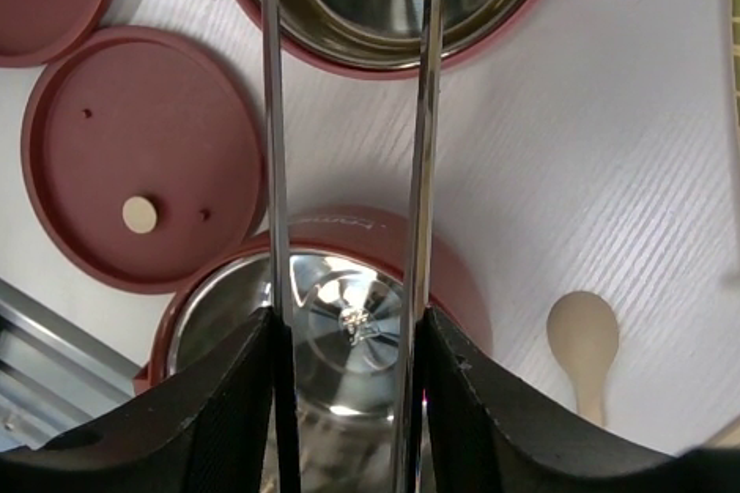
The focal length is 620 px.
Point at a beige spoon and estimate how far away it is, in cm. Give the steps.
Pixel: (584, 336)
Endpoints: (556, 359), (613, 359)
Size in the image = 613 − 556 = 57 px
Real size ≈ 2.8 cm
Depth = focal length × real size / size in the image = 620 × 2.8 / 57 = 30.5 cm
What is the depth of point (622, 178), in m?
0.291
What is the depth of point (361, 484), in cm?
29.8
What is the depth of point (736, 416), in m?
0.306
